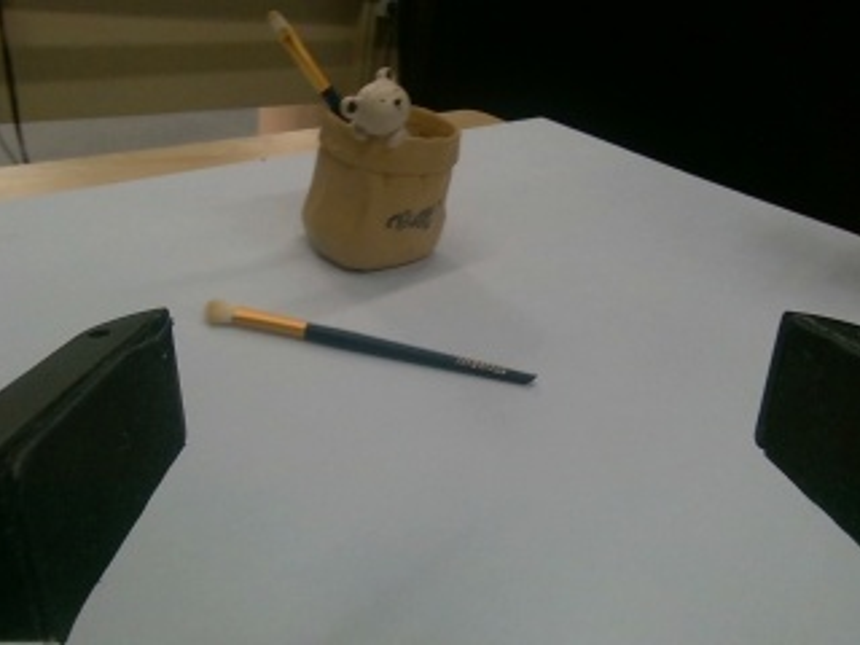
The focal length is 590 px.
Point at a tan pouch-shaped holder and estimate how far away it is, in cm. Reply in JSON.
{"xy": [374, 210], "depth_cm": 31.0}
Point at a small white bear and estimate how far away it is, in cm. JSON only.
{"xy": [374, 111], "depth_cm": 27.8}
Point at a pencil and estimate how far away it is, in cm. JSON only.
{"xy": [224, 315], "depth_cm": 27.0}
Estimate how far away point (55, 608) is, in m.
0.061
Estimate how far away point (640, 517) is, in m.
0.220
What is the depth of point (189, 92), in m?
1.596
